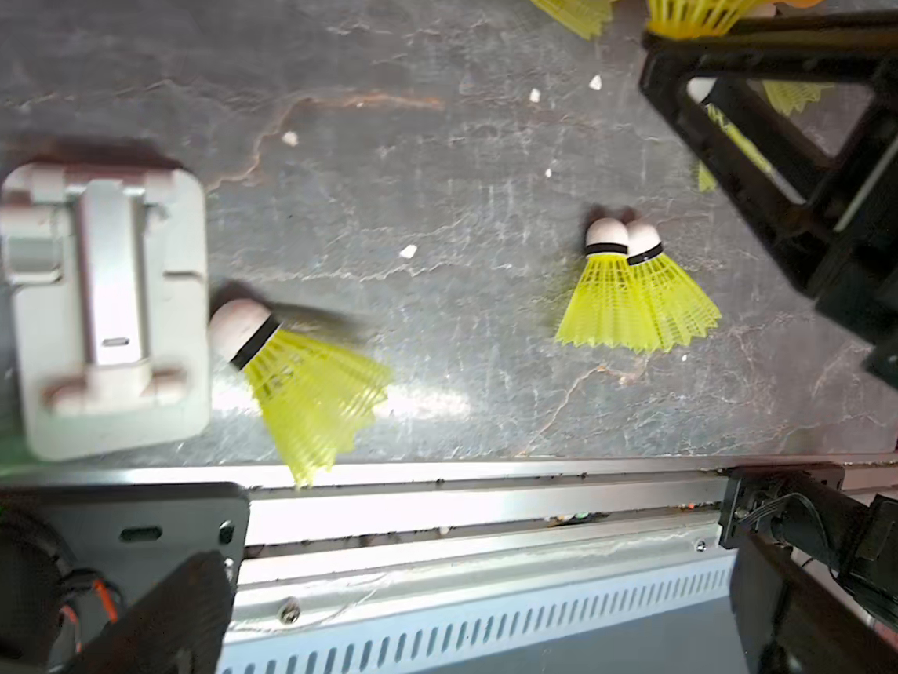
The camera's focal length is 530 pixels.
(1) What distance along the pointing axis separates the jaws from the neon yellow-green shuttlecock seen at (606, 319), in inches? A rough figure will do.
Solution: 8 inches
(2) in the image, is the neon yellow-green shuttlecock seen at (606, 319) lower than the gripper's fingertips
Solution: no
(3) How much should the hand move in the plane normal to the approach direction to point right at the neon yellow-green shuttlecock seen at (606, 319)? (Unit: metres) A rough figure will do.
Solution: 0.07 metres to the right and 0.08 metres down
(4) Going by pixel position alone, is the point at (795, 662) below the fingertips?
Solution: yes
